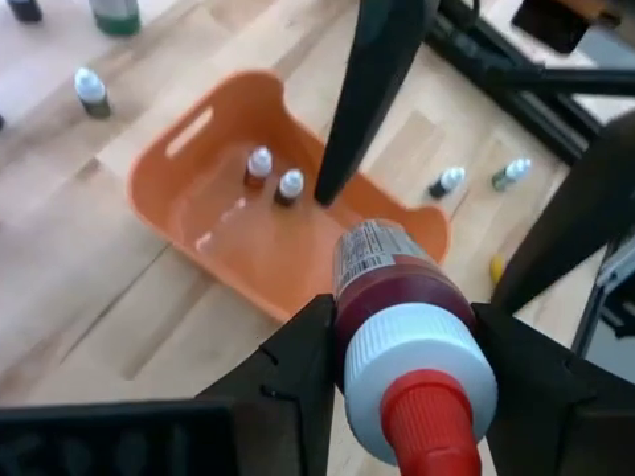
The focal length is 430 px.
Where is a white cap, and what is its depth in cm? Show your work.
Position in the image: (89, 85)
Edges: (89, 69), (89, 102)
Span in pixels = 102 - 69 = 33 px
True span ~ 2.3 cm
Depth = focal length * true span / span in pixels = 430 * 2.3 / 33 = 30.0 cm
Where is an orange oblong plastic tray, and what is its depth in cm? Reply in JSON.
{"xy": [262, 243], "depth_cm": 35.2}
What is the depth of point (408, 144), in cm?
43.7
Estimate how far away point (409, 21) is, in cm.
10.1
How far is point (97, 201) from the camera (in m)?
0.320
